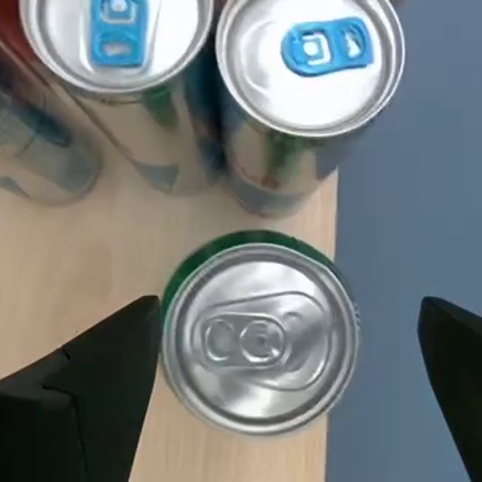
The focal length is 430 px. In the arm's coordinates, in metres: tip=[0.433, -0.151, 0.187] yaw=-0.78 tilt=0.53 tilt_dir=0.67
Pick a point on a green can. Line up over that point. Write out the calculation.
Green can: pixel (259, 347)
Where the gripper would land: (288, 316)
Offset right in the picture ≈ -0.008 m
Offset up in the picture ≈ -0.009 m
Picture right, in the arm's axes = (cos(yaw), sin(yaw)) = (cos(-0.78), sin(-0.78)) = (0.711, -0.703)
Picture up, in the arm's axes = (-sin(yaw), cos(yaw)) = (0.703, 0.711)
Move = offset right * picture right + offset up * picture up = -0.008 * (0.711, -0.703) + (-0.009) * (0.703, 0.711) = (-0.012, -0.001) m
Goal = tip + move = (0.433, -0.151) + (-0.012, -0.001) = (0.421, -0.152) m
Distance to move = sqrt((-0.012)^2 + (-0.001)^2) = 0.012 m
Lined up to begin with (within 0.02 m)? 0.012 < 0.02, so yes
